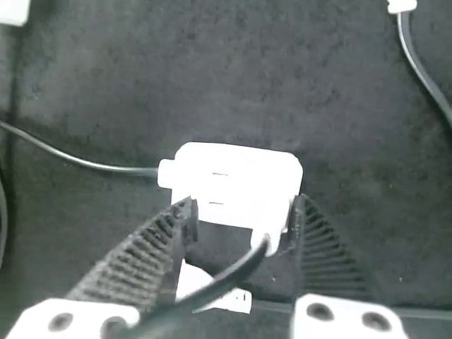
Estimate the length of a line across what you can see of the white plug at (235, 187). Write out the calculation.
Physical span ≈ 5.8 cm
Edge pixels: (162, 159), (289, 208)
Span in pixels = √((289 - 162)² + (208 - 159)²) = 136 px
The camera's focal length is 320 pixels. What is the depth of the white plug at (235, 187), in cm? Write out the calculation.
Distance = focal length · physical span / span in pixels = 320 · 5.8 / 136 = 13.6 cm
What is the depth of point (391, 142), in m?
0.130
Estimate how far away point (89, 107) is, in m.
0.140
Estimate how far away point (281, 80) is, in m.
0.129
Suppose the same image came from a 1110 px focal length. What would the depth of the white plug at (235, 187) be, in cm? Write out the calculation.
Distance = focal length · physical span / span in pixels = 1110 · 5.8 / 136 = 47.3 cm
